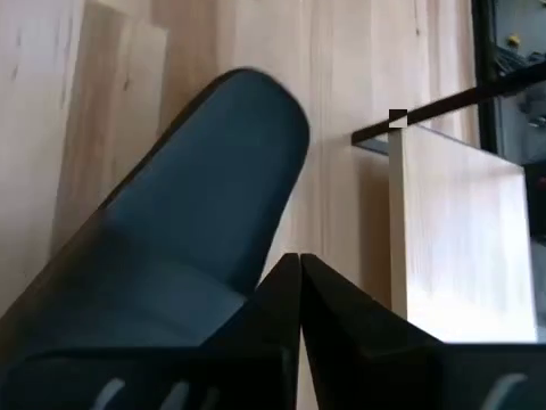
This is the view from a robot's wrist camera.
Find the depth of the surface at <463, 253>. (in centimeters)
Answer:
28.8
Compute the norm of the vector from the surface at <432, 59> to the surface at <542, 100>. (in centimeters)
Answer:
293.6
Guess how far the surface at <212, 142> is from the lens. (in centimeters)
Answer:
19.2
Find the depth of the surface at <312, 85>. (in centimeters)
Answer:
27.7
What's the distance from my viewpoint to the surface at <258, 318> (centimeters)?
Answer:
6.7
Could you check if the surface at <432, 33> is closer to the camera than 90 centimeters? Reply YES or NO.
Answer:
YES
